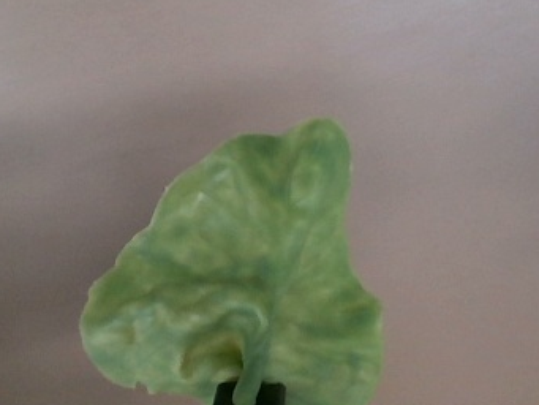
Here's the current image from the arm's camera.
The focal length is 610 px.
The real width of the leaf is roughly 6.4 centimeters.
